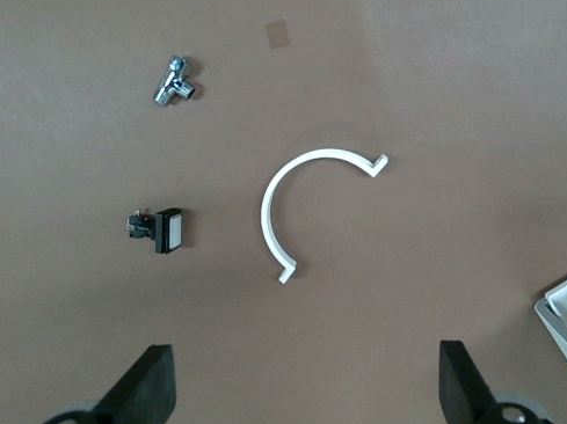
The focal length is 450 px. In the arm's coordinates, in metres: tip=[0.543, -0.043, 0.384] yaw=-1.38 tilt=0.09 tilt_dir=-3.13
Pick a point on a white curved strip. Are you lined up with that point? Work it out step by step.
White curved strip: at (371, 168)
Where the gripper would land: (334, 175)
Error right in the picture ≈ 0.044 m
Error up in the picture ≈ 0.011 m
Picture right, in the arm's axes = (cos(yaw), sin(yaw)) = (cos(-1.38), sin(-1.38)) = (0.190, -0.982)
Picture up, in the arm's axes = (-sin(yaw), cos(yaw)) = (0.982, 0.190)
Move = error right × picture right + error up × picture up = 0.044 × (0.190, -0.982) + 0.011 × (0.982, 0.190) = (0.019, -0.041) m
New position = tip + move = (0.543, -0.043) + (0.019, -0.041) = (0.562, -0.084) m
Distance to move = √(0.019² + (-0.041)²) = 0.045 m
Lined up (within 0.02 m)? 0.045 ≥ 0.02, so no
